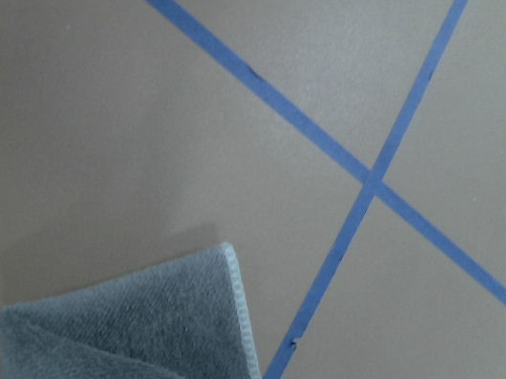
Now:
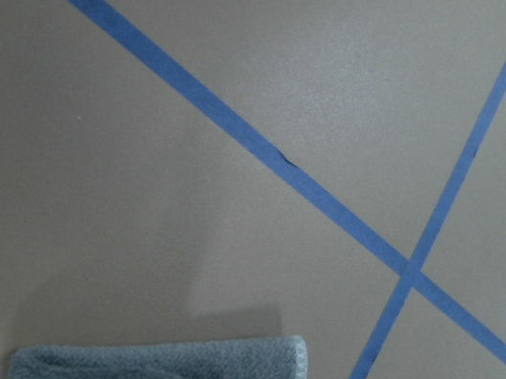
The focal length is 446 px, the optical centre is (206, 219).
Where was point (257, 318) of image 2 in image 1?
[232, 214]
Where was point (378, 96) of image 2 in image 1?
[338, 20]
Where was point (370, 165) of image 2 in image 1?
[332, 82]
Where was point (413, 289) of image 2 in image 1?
[375, 197]
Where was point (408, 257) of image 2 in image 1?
[370, 167]
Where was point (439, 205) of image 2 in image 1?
[397, 122]
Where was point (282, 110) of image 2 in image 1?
[250, 29]
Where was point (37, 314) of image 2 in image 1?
[35, 200]
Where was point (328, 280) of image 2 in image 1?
[296, 185]
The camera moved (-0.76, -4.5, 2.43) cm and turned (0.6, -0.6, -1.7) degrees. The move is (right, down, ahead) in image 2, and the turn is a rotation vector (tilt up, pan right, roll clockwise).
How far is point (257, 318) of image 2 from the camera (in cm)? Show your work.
In image 1: (232, 214)
Lens distortion: small
Corrected for the turn = (232, 214) rotated by (-0.6, 0.6, 1.7) degrees = (237, 220)
Disparity in y = 220 - 318 = -98 px
Pixels from centre = 220 - 219 = 1 px
Depth = (focal length · move down - pixels from centre · move ahead) / disparity = (446 · (-4.5) - 1 · 2.43) / (-98) = (-2007 - 2.43) / (-98) = -2009.43 / (-98) = 20.5 cm
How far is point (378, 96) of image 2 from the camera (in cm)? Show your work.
In image 1: (338, 20)
Lens distortion: small
Corrected for the turn = (338, 20) rotated by (-0.6, 0.6, 1.7) degrees = (348, 29)
Disparity in y = 29 - 96 = -67 px
Pixels from centre = 29 - 219 = -190 px
Depth = (focal length · move down - pixels from centre · move ahead) / disparity = (446 · (-4.5) - (-190) · 2.43) / (-67) = (-2007 - (-461.7)) / (-67) = -1545.3 / (-67) = 23.1 cm
